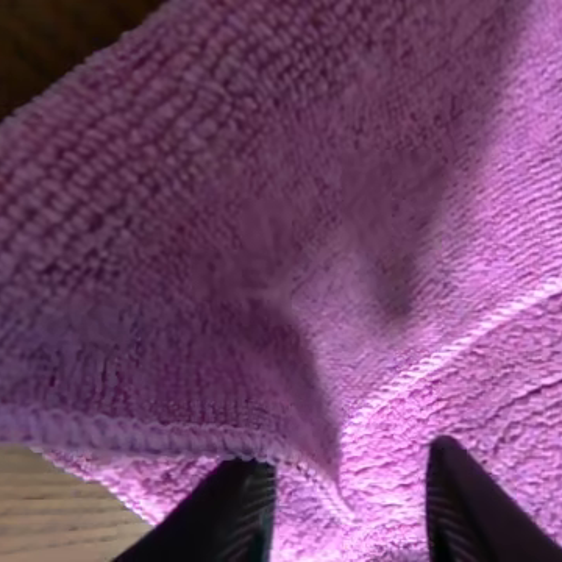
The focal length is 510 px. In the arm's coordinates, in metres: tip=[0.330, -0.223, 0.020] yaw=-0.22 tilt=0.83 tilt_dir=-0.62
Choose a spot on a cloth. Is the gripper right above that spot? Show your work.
Cloth: pixel (387, 234)
Going straight down, the gripper lands at: (310, 432)
Error right in the image ≈ 0.031 m
Error up in the image ≈ 0.028 m
Image right, in the arm's axes = (cos(yaw), sin(yaw)) = (cos(-0.22), sin(-0.22)) = (0.976, -0.218)
Image up, in the arm's axes = (-sin(yaw), cos(yaw)) = (0.218, 0.976)
Move = error right * image right + error up * image up = 0.031 * (0.976, -0.218) + 0.028 * (0.218, 0.976) = (0.036, 0.021) m
New position = tip + move = (0.330, -0.223) + (0.036, 0.021) = (0.366, -0.202) m
Length of the move = sqrt(0.036^2 + 0.021^2) = 0.042 m
Lined up (within 0.02 m)? 0.042 >= 0.02, so no
